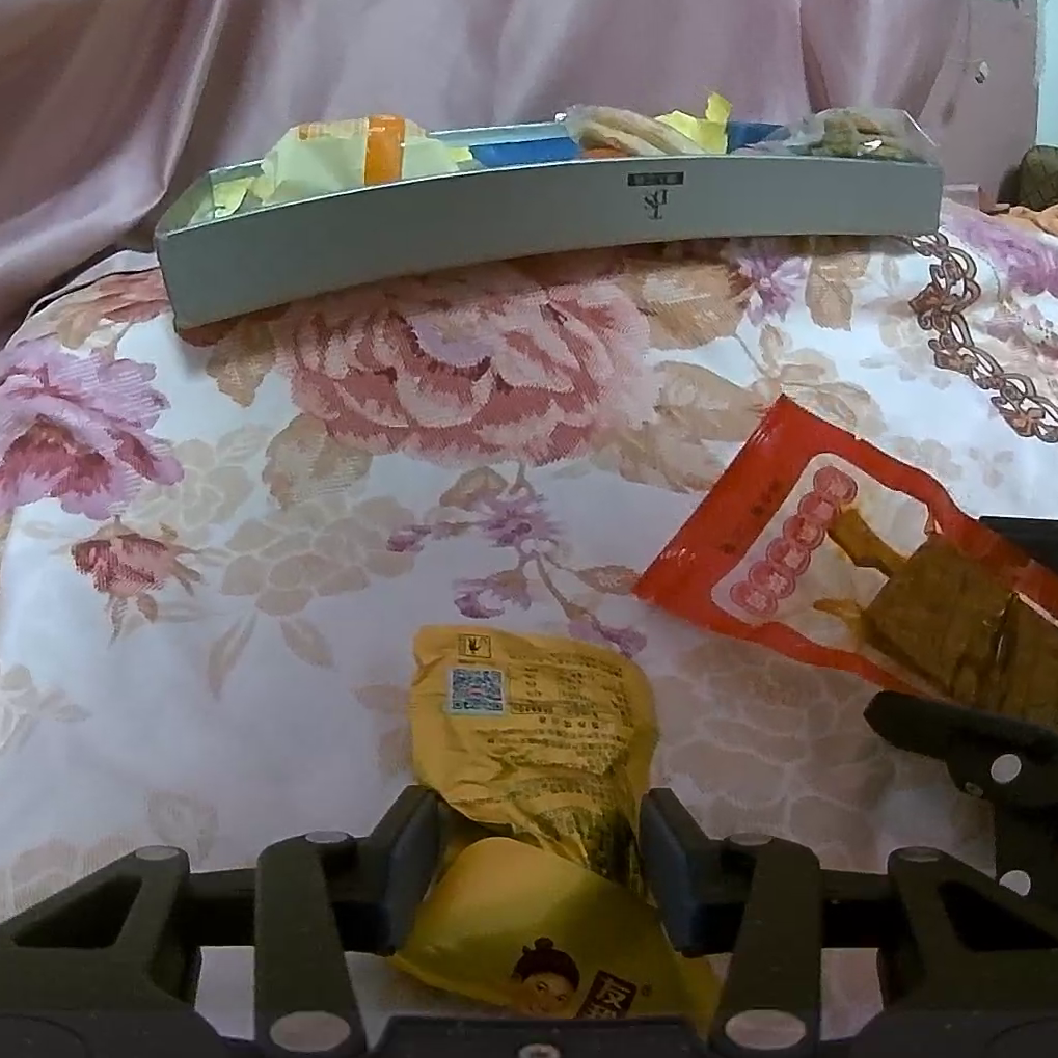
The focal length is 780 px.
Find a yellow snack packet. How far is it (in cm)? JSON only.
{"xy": [533, 732], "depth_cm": 16.0}
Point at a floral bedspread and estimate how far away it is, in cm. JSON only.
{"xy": [129, 611], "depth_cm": 21.6}
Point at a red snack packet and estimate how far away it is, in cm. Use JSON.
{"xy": [821, 549], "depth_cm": 20.9}
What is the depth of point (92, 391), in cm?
26.2
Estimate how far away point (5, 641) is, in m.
0.21
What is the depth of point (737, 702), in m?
0.20
